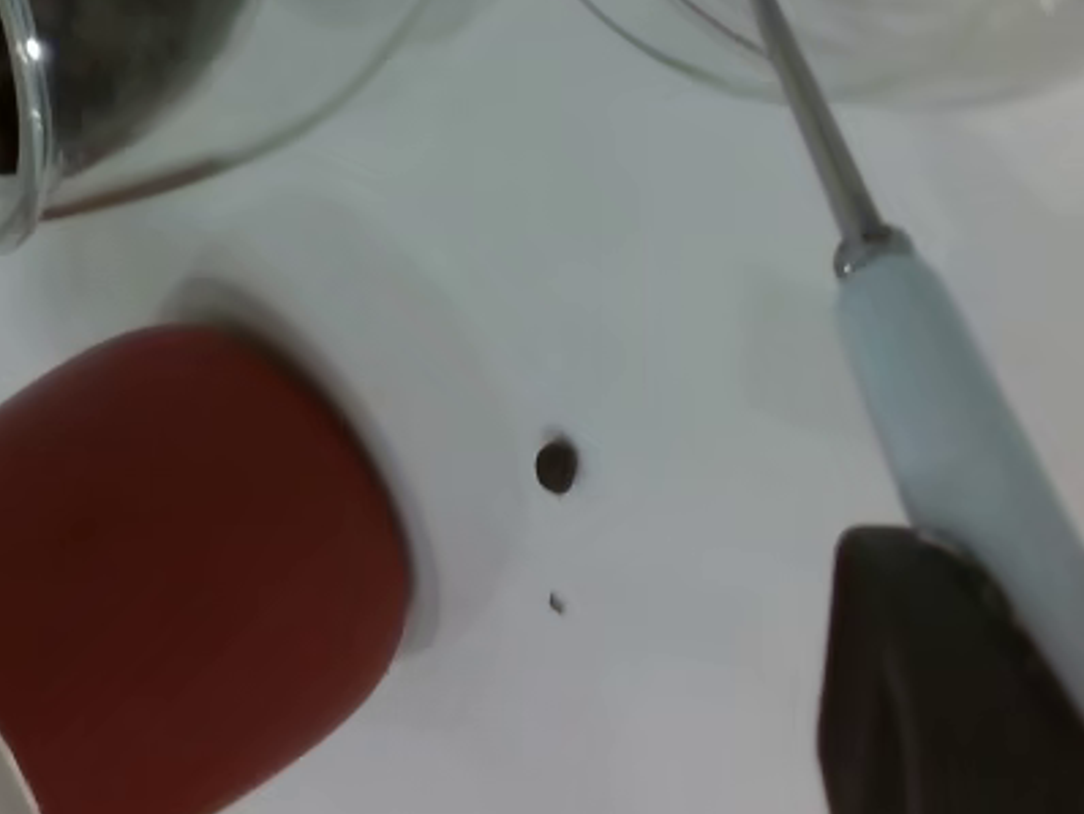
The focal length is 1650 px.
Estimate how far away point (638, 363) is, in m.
0.245
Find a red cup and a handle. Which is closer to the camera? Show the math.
Red cup: at (134, 592), depth ≈ 28.9 cm
Handle: at (976, 491), depth ≈ 12.6 cm
Depths: 12.6 < 28.9
Answer: handle
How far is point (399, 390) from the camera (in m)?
0.301
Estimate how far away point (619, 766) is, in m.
0.303
